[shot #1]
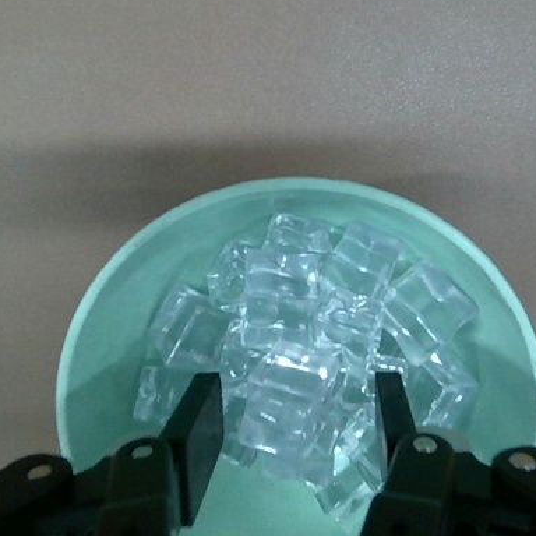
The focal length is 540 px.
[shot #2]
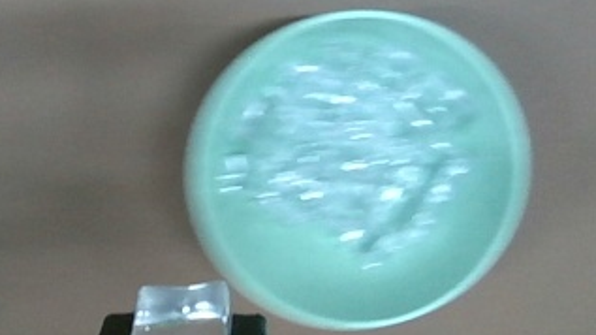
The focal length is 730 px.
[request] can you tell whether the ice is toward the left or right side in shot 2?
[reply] Left.
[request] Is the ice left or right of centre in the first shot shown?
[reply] Right.
